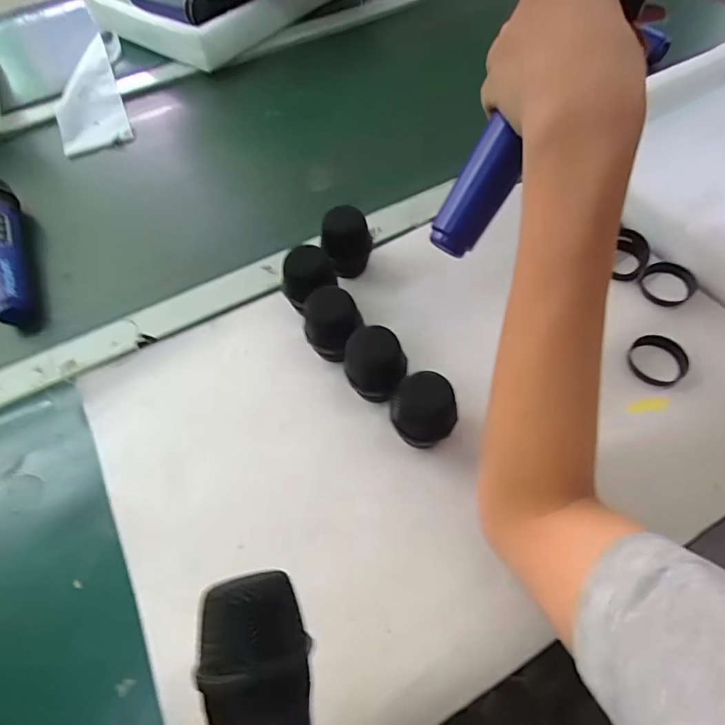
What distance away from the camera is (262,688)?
0.585 ft

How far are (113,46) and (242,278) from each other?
2.111ft

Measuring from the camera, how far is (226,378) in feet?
1.302

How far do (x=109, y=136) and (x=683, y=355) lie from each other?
70.4 centimetres

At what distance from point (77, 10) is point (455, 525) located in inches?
43.64

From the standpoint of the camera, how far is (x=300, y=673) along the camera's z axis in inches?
7.38

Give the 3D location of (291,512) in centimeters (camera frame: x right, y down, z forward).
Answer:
(-5.2, 10.9, 33.5)

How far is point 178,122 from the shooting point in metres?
0.690

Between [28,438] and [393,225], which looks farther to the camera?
[393,225]

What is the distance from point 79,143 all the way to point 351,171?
492 millimetres

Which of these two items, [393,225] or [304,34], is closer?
[393,225]

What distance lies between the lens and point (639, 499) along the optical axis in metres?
0.333

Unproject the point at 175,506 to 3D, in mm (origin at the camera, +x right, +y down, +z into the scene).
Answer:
(-139, 107, 343)

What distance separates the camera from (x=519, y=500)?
0.252 metres

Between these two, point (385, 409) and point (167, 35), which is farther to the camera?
point (167, 35)

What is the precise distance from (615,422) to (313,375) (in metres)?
0.244

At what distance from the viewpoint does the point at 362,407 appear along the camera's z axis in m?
0.373

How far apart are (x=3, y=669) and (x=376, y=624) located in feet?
0.815

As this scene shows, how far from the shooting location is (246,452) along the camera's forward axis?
366 mm

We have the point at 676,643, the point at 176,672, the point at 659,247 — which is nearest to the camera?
the point at 676,643

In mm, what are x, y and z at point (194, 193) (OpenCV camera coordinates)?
(-278, -281, 765)

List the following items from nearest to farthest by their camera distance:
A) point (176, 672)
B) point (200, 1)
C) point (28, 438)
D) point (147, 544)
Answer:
point (176, 672) → point (147, 544) → point (28, 438) → point (200, 1)

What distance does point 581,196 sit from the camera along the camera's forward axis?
21.4 centimetres
